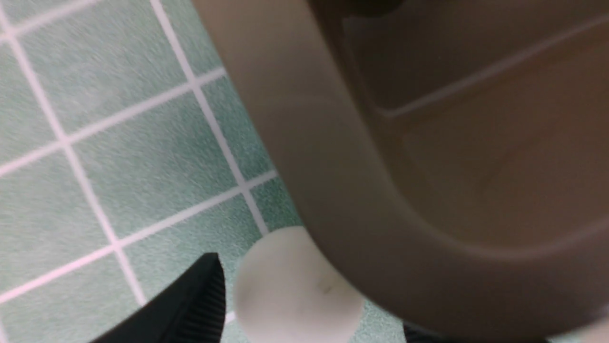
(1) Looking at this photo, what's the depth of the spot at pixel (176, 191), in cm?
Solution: 14.8 centimeters
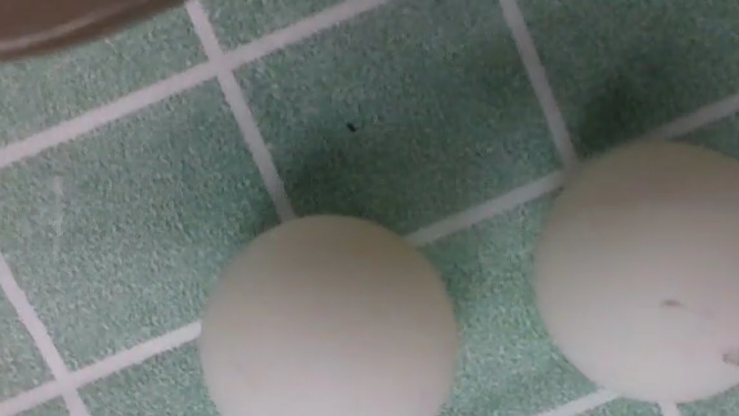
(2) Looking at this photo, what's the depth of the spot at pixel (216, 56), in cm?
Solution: 19.4 centimeters
